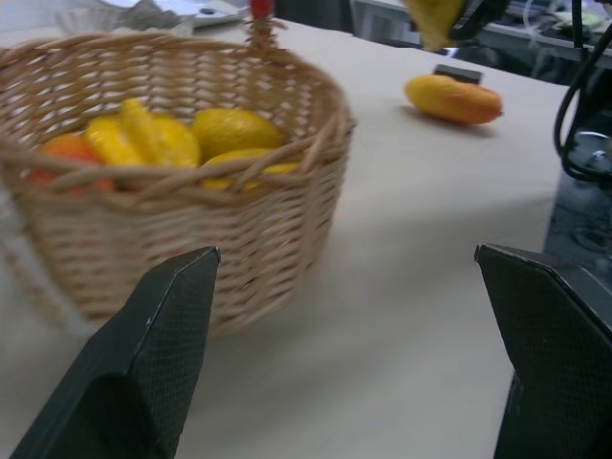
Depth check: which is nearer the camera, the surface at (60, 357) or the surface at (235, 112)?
the surface at (60, 357)
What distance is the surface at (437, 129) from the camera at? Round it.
roughly 43 centimeters
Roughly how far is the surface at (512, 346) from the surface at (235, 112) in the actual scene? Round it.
roughly 23 centimeters
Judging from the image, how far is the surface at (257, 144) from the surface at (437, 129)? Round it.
roughly 26 centimeters
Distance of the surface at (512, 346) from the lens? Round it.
roughly 9 centimeters
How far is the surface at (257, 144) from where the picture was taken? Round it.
roughly 26 centimeters
